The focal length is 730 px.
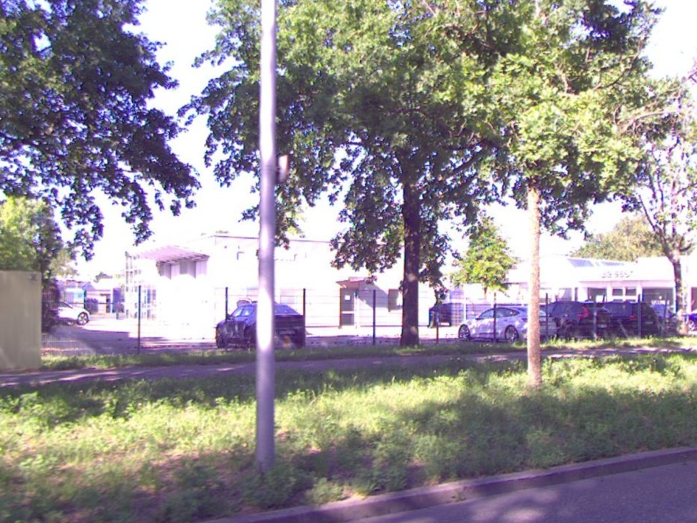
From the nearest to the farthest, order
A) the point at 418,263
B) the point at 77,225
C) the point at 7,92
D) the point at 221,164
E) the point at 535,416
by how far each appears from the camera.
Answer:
the point at 535,416, the point at 7,92, the point at 77,225, the point at 221,164, the point at 418,263

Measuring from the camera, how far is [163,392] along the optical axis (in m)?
9.28

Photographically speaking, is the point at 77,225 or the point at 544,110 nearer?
the point at 544,110

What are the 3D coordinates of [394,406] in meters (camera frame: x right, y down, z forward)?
(0.54, 1.66, 8.56)

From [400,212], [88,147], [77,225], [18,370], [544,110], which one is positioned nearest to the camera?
[544,110]

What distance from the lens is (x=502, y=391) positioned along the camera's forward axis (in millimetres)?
9424

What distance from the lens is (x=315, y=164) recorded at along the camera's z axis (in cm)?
2065

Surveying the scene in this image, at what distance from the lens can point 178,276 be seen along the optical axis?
41.1 meters

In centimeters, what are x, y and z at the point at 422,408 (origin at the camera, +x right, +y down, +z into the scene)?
(85, 163, 836)

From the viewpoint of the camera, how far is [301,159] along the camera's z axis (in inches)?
795

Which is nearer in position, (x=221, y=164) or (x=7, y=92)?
(x=7, y=92)

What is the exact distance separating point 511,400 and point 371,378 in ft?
9.49

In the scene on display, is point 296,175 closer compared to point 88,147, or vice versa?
point 88,147

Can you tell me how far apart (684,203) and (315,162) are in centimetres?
1434

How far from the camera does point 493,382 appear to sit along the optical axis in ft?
34.0

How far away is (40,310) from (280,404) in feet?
42.6

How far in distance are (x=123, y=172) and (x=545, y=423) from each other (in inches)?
439

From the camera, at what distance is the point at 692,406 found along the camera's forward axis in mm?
8407

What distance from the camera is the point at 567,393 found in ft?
30.2

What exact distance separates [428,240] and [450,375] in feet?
39.6

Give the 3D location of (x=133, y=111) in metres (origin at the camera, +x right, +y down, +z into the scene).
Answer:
(-4.47, -2.99, 15.17)

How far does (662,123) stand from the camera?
34.4ft

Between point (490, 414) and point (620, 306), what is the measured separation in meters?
23.1
